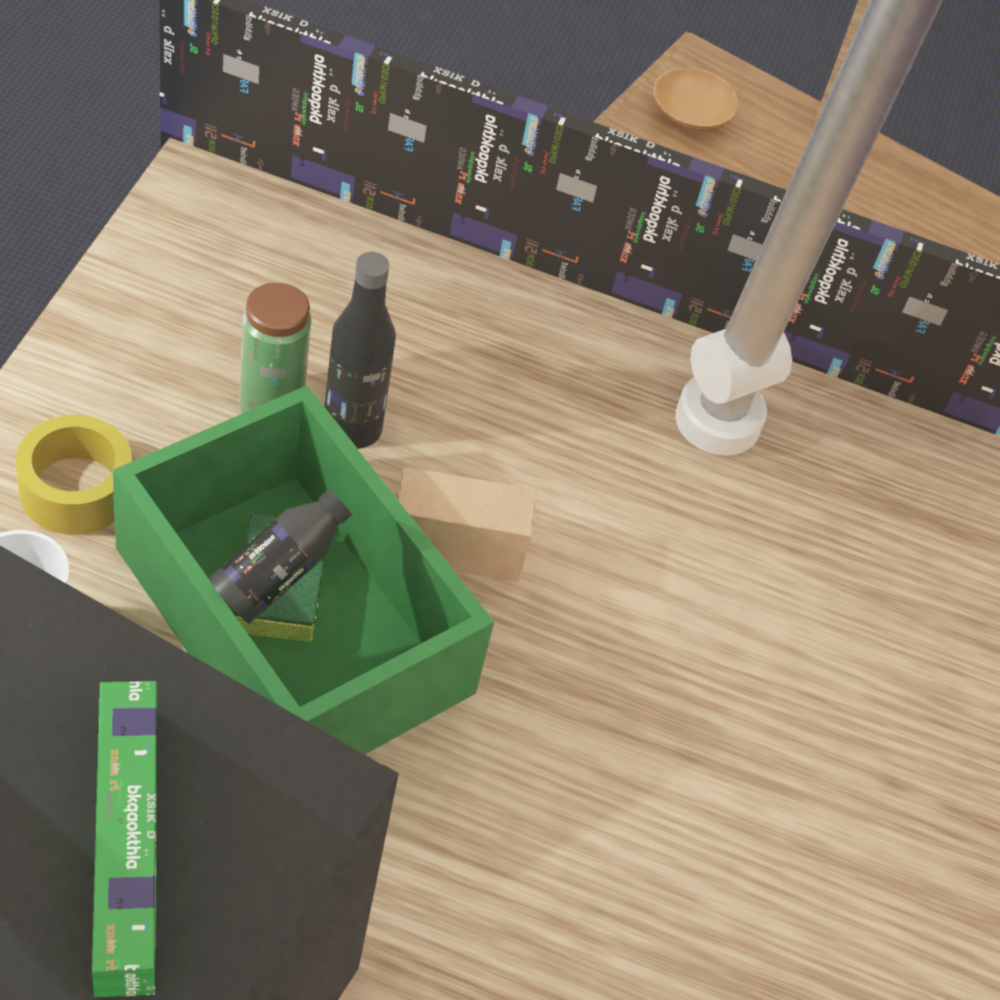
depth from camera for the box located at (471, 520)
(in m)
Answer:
1.67 m.
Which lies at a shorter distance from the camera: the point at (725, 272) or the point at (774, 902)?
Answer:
The point at (774, 902).
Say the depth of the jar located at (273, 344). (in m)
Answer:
1.69 m.
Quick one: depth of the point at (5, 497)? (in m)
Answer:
1.70 m.
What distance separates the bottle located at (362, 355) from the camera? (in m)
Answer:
1.69 m.
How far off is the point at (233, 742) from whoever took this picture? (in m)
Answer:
1.21 m.
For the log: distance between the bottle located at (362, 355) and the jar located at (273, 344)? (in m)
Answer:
0.08 m.
